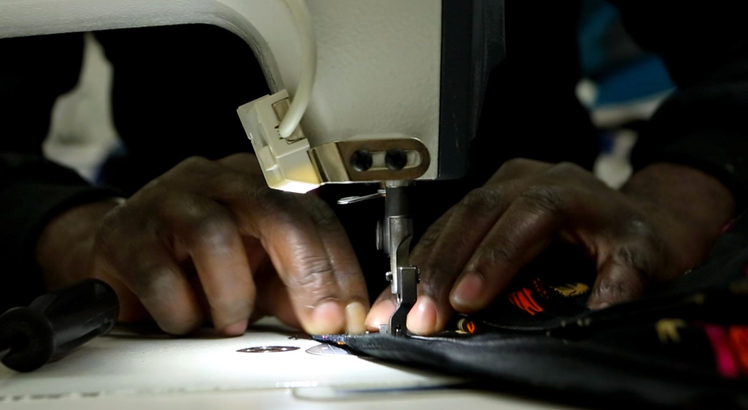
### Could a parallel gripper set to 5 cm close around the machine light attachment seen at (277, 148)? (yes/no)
yes

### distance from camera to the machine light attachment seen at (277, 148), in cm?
38.8 cm

